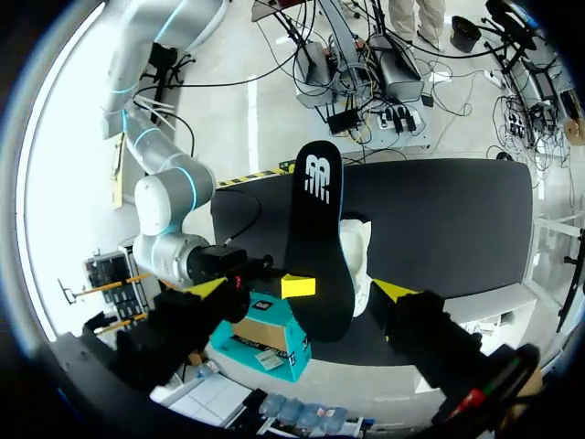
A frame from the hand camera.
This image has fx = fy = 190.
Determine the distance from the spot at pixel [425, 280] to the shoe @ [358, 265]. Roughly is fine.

about 23 cm

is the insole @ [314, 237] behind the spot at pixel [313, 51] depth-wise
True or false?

false

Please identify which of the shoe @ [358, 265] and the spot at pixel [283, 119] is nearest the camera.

the shoe @ [358, 265]

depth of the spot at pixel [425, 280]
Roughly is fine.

about 43 cm

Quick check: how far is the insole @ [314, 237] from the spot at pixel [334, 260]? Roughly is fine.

about 3 cm

